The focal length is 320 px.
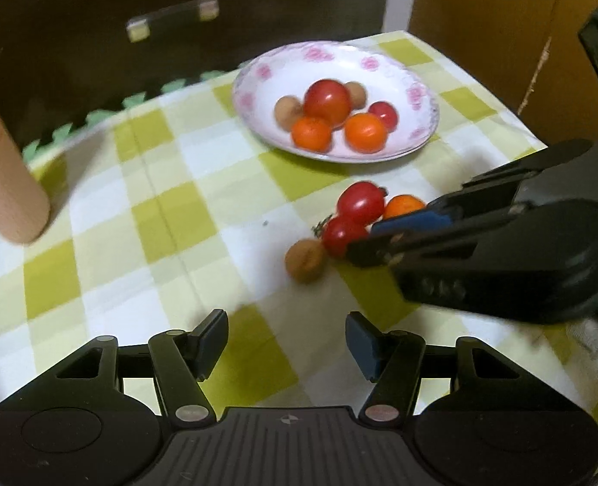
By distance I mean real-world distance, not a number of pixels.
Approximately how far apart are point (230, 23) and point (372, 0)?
19.0 cm

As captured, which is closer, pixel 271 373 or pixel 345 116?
pixel 271 373

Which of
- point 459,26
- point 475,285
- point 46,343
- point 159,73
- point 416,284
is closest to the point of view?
point 475,285

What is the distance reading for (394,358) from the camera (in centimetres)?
8.7

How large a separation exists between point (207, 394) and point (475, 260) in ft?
0.51

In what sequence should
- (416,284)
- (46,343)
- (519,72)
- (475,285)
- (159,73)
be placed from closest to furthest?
(475,285) → (416,284) → (46,343) → (159,73) → (519,72)

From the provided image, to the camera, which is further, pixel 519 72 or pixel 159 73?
pixel 519 72

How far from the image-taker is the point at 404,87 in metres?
0.29

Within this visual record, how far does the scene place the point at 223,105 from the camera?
29.3cm

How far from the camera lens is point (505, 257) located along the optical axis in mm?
79

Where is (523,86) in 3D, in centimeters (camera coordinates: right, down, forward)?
(54.2, -37.5, 56.7)

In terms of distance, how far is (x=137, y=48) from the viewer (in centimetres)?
26.0

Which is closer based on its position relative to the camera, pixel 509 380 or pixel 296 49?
pixel 509 380

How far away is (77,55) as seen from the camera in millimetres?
228

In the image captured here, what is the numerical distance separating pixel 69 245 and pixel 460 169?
0.34 metres

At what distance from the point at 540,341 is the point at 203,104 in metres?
0.37

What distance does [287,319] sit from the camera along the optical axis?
19.4 centimetres

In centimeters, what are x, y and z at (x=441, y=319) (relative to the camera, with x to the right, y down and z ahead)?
(9.5, 5.1, 19.7)

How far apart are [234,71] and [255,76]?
0.06 meters

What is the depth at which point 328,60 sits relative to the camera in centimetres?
30.8

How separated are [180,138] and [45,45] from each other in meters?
0.19

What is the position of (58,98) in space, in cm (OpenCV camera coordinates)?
(-25.8, -15.6, 24.9)

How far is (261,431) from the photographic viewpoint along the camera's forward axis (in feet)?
0.18
